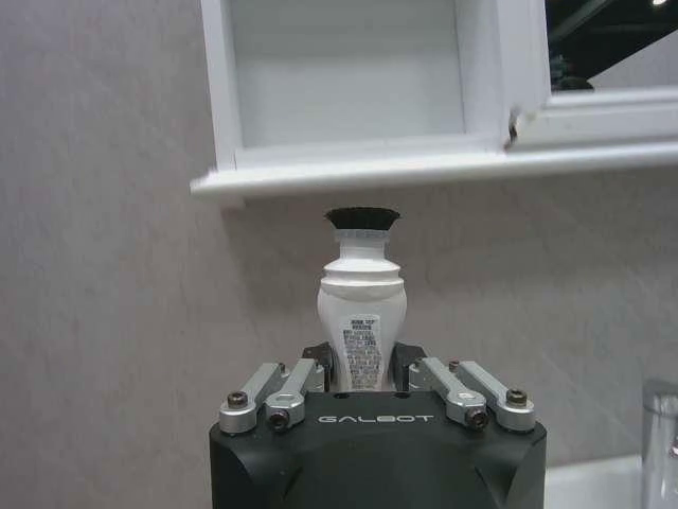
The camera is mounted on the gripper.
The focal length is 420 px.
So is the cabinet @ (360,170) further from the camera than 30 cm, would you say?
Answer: yes
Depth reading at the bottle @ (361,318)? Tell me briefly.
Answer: It's 19.3 cm away.
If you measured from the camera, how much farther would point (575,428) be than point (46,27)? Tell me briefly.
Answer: 8.1 cm, approximately.
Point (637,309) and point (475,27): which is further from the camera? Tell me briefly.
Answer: Probably point (637,309).
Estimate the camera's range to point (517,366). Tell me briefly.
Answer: 51.8 cm from the camera.
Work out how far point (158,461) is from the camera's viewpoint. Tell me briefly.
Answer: Roughly 47.5 cm from the viewpoint.
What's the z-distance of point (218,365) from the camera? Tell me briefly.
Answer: Point (218,365) sits about 47.9 cm away.
